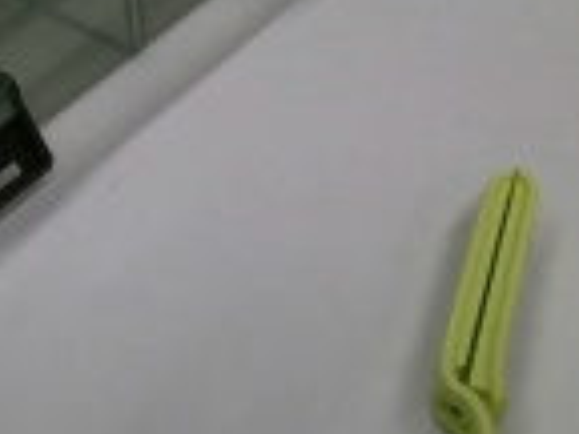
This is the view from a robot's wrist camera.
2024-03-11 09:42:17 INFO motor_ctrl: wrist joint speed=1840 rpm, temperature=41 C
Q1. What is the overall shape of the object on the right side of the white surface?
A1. Long and narrow, with rounded ends

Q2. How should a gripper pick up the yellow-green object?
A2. Close the gripper across its narrow width, near the middle, and lift it gently.

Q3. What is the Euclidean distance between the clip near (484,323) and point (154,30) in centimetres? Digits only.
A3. 11.8

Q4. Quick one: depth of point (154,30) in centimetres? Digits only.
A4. 22.8

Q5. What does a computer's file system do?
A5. It organizes how files are stored, named and found on a storage device.

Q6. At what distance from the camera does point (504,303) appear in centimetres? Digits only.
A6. 16.3

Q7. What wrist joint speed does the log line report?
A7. The log line reports a wrist joint speed of 1840 rpm.

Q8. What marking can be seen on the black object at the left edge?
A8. A small pale mark

